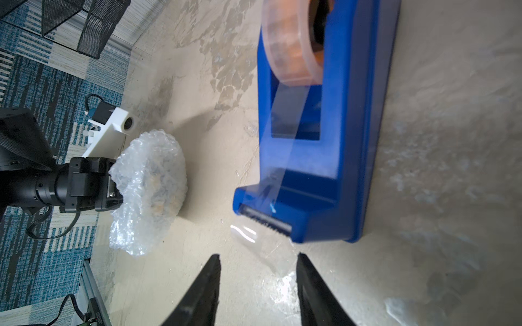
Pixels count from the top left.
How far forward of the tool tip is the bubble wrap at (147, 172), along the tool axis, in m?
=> 0.089
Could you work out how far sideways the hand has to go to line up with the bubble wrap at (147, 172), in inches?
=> left by 4.2
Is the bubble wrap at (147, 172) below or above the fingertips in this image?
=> above
